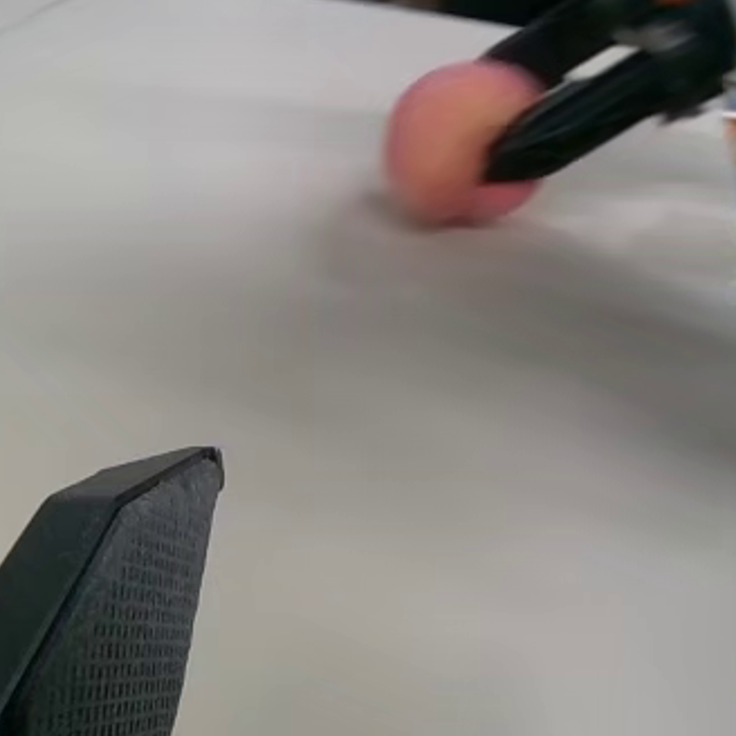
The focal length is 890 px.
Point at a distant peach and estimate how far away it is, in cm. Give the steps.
Position in the image: (454, 142)
Edges: (456, 224), (463, 60)
Size in the image = √((463 - 456)² + (224 - 60)²) = 164 px
True size ≈ 5.9 cm
Distance = focal length × true size / size in the image = 890 × 5.9 / 164 = 32.0 cm
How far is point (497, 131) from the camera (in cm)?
32.2
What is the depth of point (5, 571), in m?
0.07
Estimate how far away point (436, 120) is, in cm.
32.0
